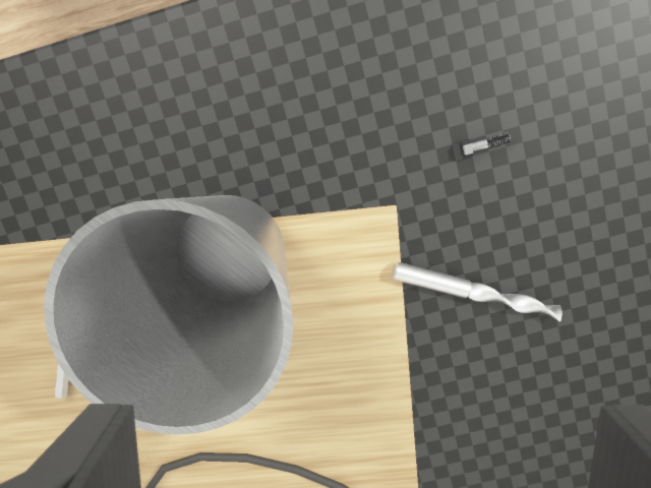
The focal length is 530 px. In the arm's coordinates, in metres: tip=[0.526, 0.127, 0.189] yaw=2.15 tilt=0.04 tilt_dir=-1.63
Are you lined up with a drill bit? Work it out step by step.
Drill bit: pixel (470, 290)
Where the gripper would land: (349, 249)
Offset right in the picture ~ 0.059 m
Offset up in the picture ~ -0.017 m
Picture right, in the arm's axes = (cos(yaw), sin(yaw)) = (cos(2.15), sin(2.15)) = (-0.547, 0.837)
Picture up, in the arm's axes = (-sin(yaw), cos(yaw)) = (-0.837, -0.547)
Move = offset right * picture right + offset up * picture up = 0.059 * (-0.547, 0.837) + (-0.017) * (-0.837, -0.547) = (-0.018, 0.059) m
Goal = tip + move = (0.526, 0.127) + (-0.018, 0.059) = (0.508, 0.186) m
Distance to move = sqrt((-0.018)**2 + 0.059**2) = 0.062 m
Lined up (within 0.02 m)? 0.062 >= 0.02, so no
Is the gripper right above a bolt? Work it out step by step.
Bolt: pixel (482, 144)
Where the gripper would land: (349, 249)
Offset right in the picture ~ 0.061 m
Offset up in the picture ~ 0.052 m
Picture right, in the arm's axes = (cos(yaw), sin(yaw)) = (cos(2.15), sin(2.15)) = (-0.547, 0.837)
Picture up, in the arm's axes = (-sin(yaw), cos(yaw)) = (-0.837, -0.547)
Move = offset right * picture right + offset up * picture up = 0.061 * (-0.547, 0.837) + 0.052 * (-0.837, -0.547) = (-0.077, 0.023) m
Goal = tip + move = (0.526, 0.127) + (-0.077, 0.023) = (0.449, 0.150) m
Distance to move = sqrt((-0.077)**2 + 0.023**2) = 0.080 m
Lined up (within 0.02 m)? 0.080 >= 0.02, so no
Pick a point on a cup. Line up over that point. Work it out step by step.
Cup: pixel (173, 310)
Where the gripper would land: (349, 249)
Offset right in the picture ~ -0.082 m
Offset up in the picture ~ -0.023 m
Picture right, in the arm's axes = (cos(yaw), sin(yaw)) = (cos(2.15), sin(2.15)) = (-0.547, 0.837)
Picture up, in the arm's axes = (-sin(yaw), cos(yaw)) = (-0.837, -0.547)
Move = offset right * picture right + offset up * picture up = -0.082 * (-0.547, 0.837) + (-0.023) * (-0.837, -0.547) = (0.064, -0.056) m
Goal = tip + move = (0.526, 0.127) + (0.064, -0.056) = (0.590, 0.071) m
Distance to move = sqrt(0.064**2 + (-0.056)**2) = 0.085 m
Lined up before moving (within 0.02 m)? 0.085 >= 0.02, so no
